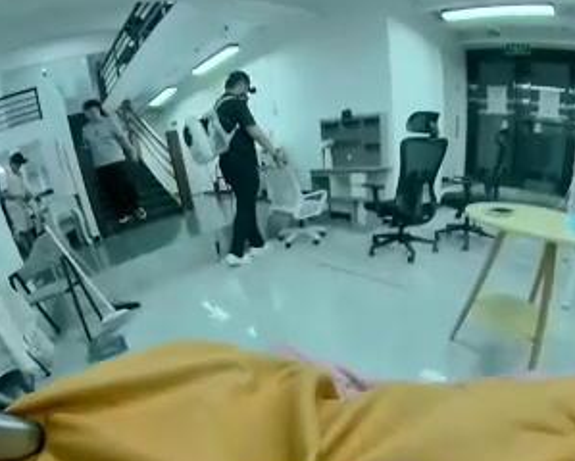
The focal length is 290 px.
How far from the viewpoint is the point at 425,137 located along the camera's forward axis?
2.15 meters

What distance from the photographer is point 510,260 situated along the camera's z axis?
7.130ft

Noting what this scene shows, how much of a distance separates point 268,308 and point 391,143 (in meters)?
2.37

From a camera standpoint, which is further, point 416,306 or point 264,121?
point 264,121

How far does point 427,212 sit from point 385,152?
1163 mm

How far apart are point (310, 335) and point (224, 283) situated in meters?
1.10

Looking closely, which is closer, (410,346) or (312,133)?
(410,346)

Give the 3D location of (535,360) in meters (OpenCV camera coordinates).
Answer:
(0.979, 0.431, 0.841)

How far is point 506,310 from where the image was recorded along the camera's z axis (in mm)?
1112

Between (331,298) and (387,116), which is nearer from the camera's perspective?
(331,298)

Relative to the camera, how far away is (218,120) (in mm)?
2364

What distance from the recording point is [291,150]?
4336 mm

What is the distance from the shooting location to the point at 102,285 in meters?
2.35

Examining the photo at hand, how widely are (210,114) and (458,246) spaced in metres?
2.45

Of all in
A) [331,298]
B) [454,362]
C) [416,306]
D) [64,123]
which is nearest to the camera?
[454,362]

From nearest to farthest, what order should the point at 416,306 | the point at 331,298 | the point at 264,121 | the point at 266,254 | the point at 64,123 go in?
1. the point at 416,306
2. the point at 331,298
3. the point at 266,254
4. the point at 64,123
5. the point at 264,121

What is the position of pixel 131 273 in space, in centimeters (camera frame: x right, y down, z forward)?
(-145.8, 33.5, 257.4)

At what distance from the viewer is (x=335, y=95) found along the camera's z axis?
11.872 feet

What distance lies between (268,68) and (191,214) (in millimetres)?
2409

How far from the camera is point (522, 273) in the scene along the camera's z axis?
1925 millimetres

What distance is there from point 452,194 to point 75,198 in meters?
4.58

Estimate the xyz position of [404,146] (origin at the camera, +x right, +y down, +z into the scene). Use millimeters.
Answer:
(847, -651, 2156)

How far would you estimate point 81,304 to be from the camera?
2.19 metres
